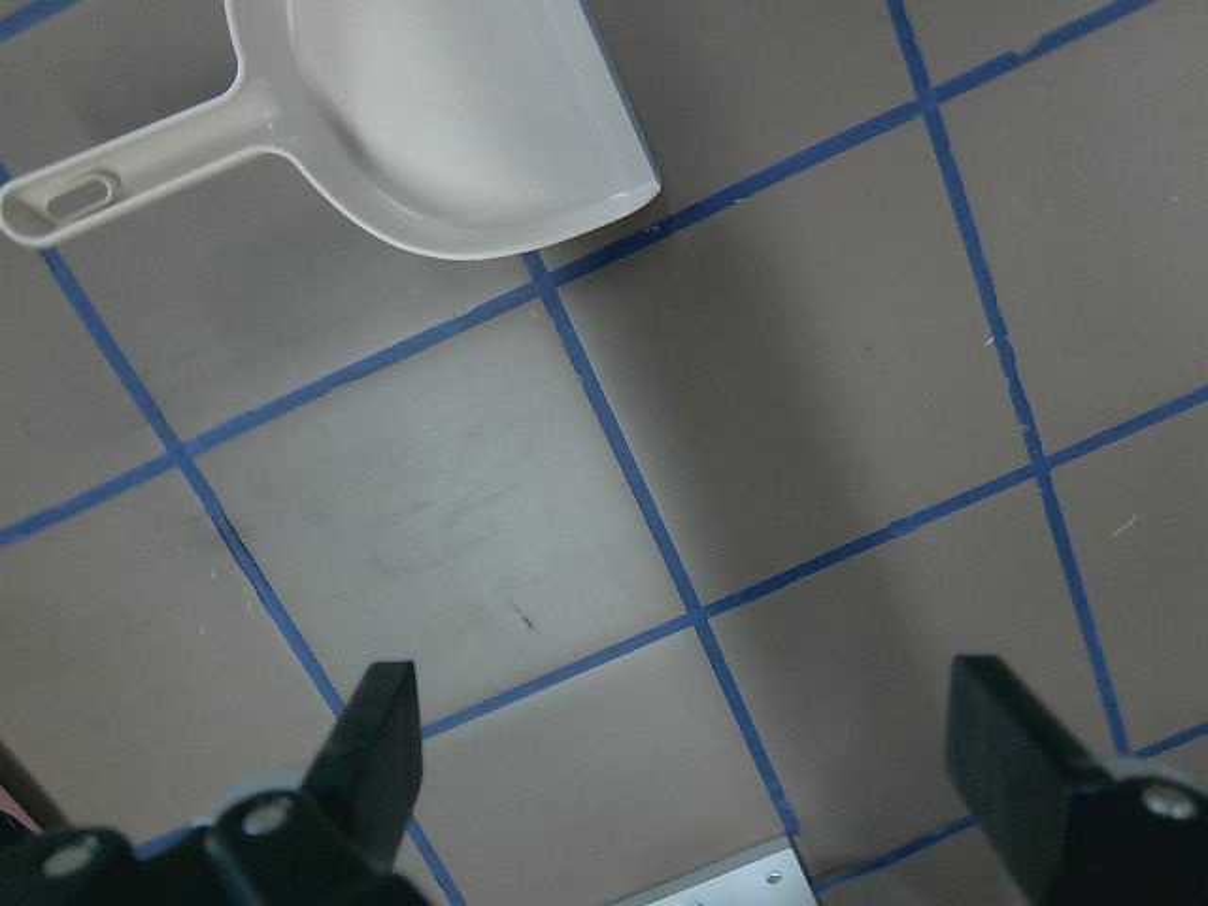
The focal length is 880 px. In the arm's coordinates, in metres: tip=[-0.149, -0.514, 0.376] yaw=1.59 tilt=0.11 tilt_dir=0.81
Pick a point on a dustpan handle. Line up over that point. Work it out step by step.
Dustpan handle: at (102, 184)
Going straight down, the gripper lands at: (602, 338)
Error right in the picture ≈ -0.235 m
Error up in the picture ≈ 0.092 m
Picture right, in the arm's axes = (cos(yaw), sin(yaw)) = (cos(1.59), sin(1.59)) = (-0.019, 1.000)
Picture up, in the arm's axes = (-sin(yaw), cos(yaw)) = (-1.000, -0.019)
Move = error right × picture right + error up × picture up = -0.235 × (-0.019, 1.000) + 0.092 × (-1.000, -0.019) = (-0.088, -0.237) m
Goal = tip + move = (-0.149, -0.514) + (-0.088, -0.237) = (-0.237, -0.751) m
Distance to move = √((-0.088)² + (-0.237)²) = 0.253 m
Lined up before the move (within 0.02 m)? 0.253 ≥ 0.02, so no
